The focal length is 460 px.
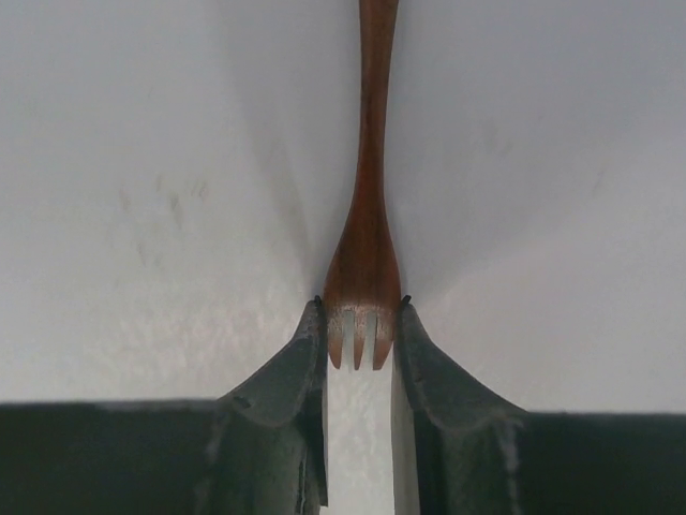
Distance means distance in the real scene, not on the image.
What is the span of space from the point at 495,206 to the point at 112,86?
0.350 feet

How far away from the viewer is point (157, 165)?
0.420 ft

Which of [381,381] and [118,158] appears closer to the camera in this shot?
[118,158]

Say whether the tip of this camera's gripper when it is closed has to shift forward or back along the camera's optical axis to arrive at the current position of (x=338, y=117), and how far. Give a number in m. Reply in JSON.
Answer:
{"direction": "back", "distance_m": 0.029}

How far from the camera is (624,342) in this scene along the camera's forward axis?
160 mm

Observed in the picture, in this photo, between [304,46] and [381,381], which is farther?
[381,381]

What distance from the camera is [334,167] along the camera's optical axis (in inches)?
5.02

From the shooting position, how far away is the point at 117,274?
0.481ft

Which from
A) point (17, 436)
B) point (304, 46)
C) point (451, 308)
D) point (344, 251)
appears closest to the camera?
point (17, 436)

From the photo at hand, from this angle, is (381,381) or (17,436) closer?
(17,436)

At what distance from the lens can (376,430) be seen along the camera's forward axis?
185 mm

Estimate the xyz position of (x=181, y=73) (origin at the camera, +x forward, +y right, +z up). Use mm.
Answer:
(115, -39, 45)

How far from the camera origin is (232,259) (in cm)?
14.3

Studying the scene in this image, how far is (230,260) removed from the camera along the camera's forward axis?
144 mm

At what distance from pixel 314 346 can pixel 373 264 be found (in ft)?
0.120

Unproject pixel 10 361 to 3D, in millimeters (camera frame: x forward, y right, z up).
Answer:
(167, -116, -36)

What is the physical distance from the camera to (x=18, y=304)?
0.153 metres

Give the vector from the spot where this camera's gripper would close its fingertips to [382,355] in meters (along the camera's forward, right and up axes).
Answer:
(0.008, 0.006, -0.016)

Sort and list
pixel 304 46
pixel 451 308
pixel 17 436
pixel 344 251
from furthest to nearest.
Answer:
pixel 451 308
pixel 344 251
pixel 304 46
pixel 17 436

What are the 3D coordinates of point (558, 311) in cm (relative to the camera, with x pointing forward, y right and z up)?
(15.3, 7.3, -1.8)

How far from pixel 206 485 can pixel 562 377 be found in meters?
0.168

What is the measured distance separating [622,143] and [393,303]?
0.257 ft

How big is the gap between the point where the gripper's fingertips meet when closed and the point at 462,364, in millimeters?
46

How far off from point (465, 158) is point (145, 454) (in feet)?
0.368

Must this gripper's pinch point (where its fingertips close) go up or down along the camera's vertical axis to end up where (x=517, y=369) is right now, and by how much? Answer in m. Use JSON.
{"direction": "down", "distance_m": 0.024}

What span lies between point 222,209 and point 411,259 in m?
0.058

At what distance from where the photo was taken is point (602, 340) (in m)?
0.160
